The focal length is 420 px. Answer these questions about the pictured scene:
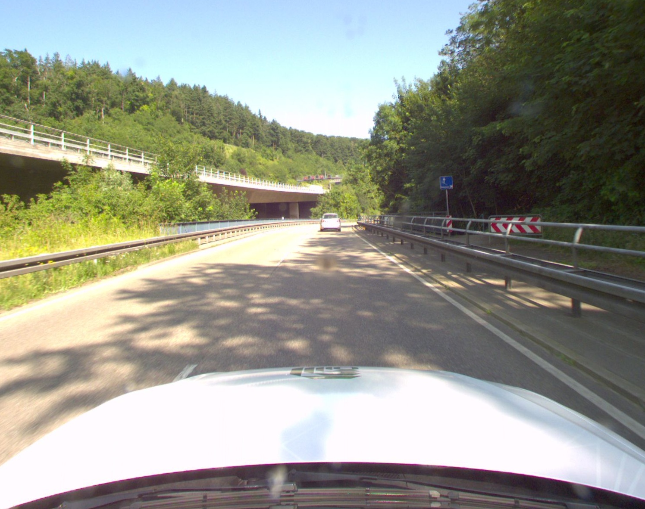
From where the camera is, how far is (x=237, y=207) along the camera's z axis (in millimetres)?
37981

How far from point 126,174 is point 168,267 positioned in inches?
641

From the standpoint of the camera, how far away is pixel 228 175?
55399mm

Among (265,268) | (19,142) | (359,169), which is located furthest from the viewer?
(359,169)

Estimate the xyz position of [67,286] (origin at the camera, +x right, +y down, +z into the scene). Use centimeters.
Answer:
(-526, 63, 867)

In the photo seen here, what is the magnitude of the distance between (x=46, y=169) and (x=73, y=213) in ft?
36.7

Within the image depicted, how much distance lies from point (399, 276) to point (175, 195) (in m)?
15.7

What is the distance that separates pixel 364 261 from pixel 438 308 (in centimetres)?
628

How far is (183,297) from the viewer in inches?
303

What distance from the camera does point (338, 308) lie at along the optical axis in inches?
264

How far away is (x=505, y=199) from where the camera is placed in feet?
95.9

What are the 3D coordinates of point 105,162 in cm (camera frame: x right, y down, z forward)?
(-1288, -542, 2426)

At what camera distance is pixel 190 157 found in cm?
2736

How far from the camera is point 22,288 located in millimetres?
7651

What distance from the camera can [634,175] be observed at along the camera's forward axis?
1010cm

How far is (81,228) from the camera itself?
48.2 ft

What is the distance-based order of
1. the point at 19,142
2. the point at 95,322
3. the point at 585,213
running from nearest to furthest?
the point at 95,322 → the point at 585,213 → the point at 19,142

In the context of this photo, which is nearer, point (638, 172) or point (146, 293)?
point (146, 293)

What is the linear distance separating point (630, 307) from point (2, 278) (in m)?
9.07

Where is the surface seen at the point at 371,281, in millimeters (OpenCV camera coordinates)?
(1049, 549, 9238)

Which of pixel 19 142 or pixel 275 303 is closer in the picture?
pixel 275 303

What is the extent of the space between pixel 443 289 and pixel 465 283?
0.49m

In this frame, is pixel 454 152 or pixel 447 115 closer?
pixel 454 152
